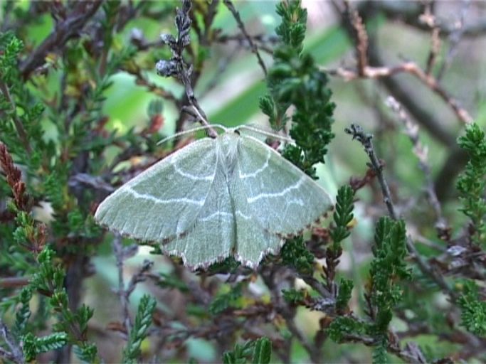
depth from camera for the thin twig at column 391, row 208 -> roughly 12 centimetres
